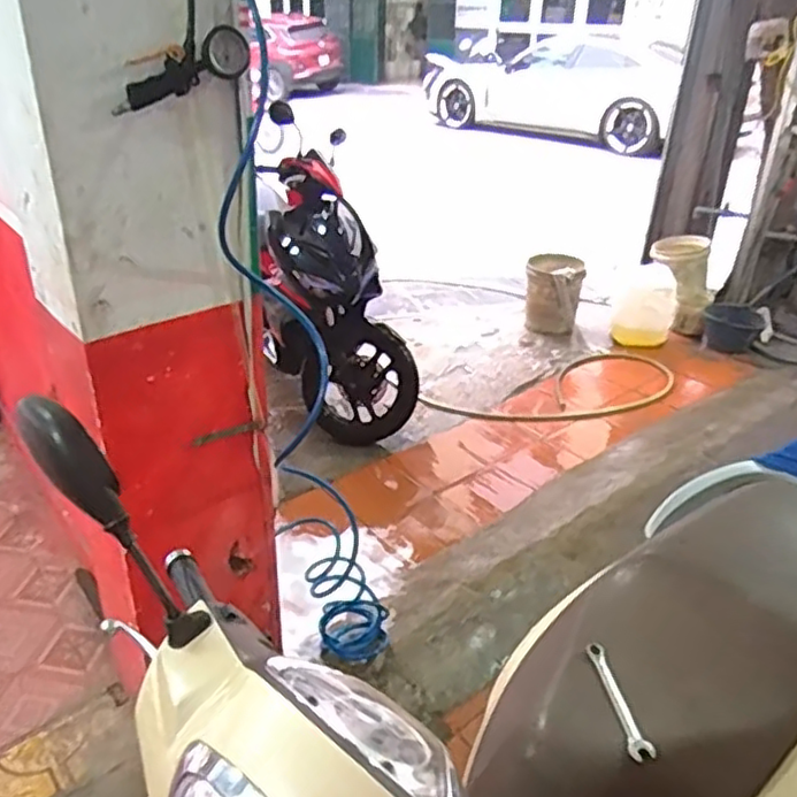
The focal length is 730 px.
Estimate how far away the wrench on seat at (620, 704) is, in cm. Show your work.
Edges: (587, 646), (646, 761)
Real size ~ 17.2 cm
Size in pixels = sqrt((646 - 587)**2 + (761 - 646)**2) = 129 px
Distance = focal length * real size / size in pixels = 730 * 17.2 / 129 = 97.3 cm
